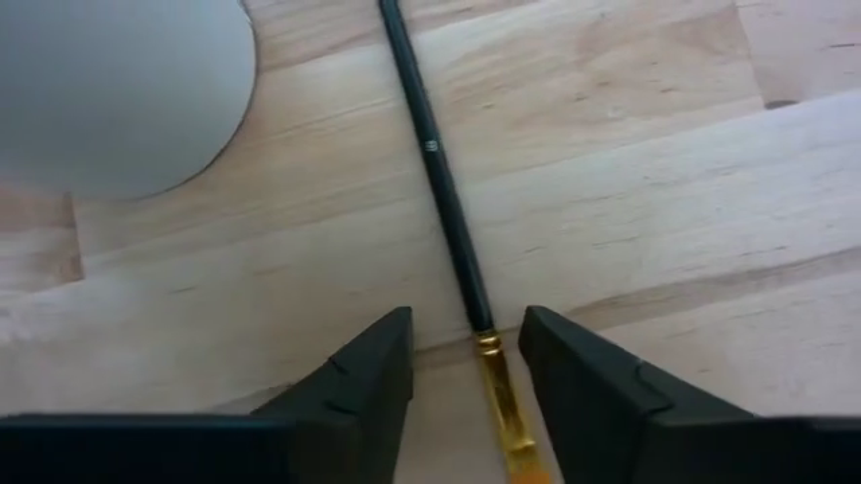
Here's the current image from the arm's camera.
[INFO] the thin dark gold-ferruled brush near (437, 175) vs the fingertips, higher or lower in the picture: higher
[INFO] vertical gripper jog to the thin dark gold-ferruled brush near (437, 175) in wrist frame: up: 3.3 cm
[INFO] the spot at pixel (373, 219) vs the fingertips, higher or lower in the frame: higher
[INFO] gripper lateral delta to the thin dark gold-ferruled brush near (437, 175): left: 0.9 cm
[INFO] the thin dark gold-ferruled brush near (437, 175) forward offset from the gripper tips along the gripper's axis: 2.2 cm
